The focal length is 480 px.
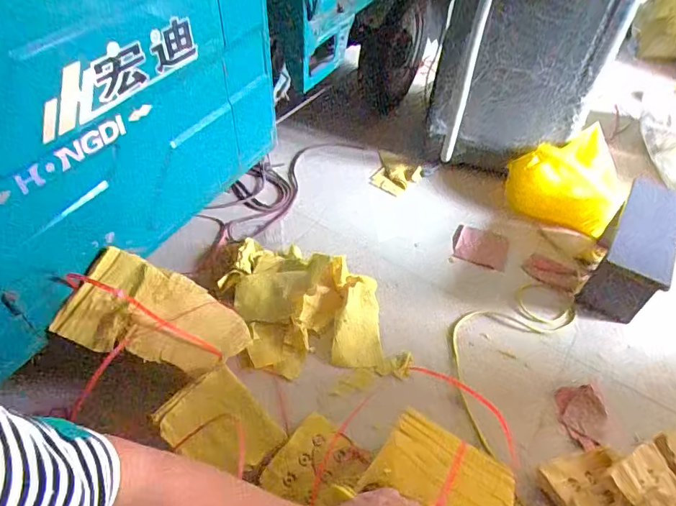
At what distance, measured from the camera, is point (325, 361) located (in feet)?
3.902

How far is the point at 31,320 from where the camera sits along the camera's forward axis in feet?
2.850

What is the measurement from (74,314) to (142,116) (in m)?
0.400

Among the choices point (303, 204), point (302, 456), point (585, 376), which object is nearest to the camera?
point (302, 456)

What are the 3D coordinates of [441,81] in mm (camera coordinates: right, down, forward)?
(342, -567, 1572)

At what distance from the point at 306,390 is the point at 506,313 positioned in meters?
0.595

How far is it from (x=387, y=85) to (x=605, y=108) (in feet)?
3.063

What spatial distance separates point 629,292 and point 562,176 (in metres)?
0.465

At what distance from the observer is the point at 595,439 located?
42.53 inches

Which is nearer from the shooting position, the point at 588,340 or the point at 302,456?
the point at 302,456

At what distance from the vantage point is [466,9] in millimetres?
1473

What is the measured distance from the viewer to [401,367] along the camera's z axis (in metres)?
1.163

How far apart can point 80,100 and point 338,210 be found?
1.008 metres

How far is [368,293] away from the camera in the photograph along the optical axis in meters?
1.249

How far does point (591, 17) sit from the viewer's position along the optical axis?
1306 mm

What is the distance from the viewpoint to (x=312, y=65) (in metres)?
1.372

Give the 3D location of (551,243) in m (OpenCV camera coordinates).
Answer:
(0.675, -0.031, 1.501)

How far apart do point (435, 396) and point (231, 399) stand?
0.473 metres

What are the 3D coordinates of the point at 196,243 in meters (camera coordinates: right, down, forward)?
(-0.433, -0.030, 1.454)

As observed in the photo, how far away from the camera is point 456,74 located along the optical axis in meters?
1.541

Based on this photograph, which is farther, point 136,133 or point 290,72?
point 290,72

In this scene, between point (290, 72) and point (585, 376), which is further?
point (290, 72)

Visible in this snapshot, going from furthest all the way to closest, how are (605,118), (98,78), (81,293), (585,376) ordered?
1. (605,118)
2. (585,376)
3. (81,293)
4. (98,78)
